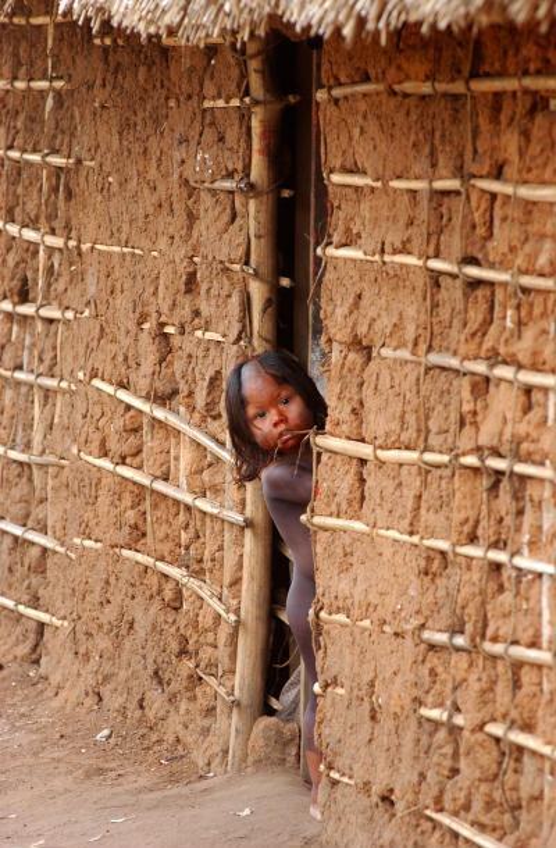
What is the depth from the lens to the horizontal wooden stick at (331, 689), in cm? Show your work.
Edges: (312, 689), (345, 689)
Physical span parallel to the image plane ≈ 9.6 cm
Span in the image = 345 - 312 = 33 px
Focal length ≈ 3460 px
Distance from the camera = focal length * physical span / span in the image = 3460 * 9.6 / 33 = 1006.5 cm
